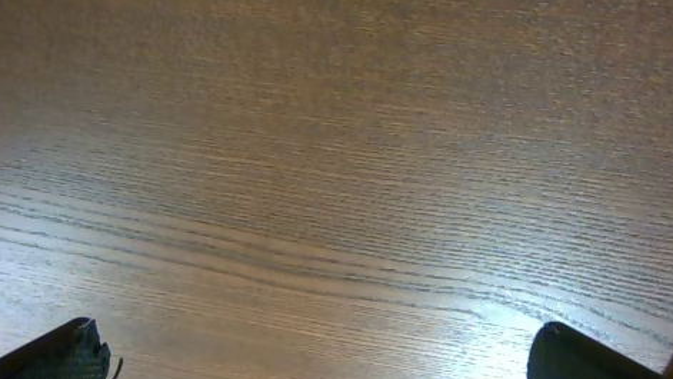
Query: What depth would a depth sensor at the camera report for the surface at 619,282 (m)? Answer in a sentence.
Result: It's roughly 0.228 m from the lens.
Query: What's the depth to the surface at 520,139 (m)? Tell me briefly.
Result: Maybe 0.209 m.
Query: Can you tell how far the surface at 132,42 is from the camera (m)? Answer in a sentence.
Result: I'd say 0.214 m.
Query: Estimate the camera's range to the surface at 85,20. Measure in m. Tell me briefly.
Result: Maybe 0.213 m.
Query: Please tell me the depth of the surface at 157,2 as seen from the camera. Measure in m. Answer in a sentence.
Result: The surface at 157,2 sits about 0.206 m away.
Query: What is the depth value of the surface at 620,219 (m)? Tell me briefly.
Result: Looks like 0.217 m.
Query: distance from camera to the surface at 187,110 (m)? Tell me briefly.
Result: Depth: 0.222 m.
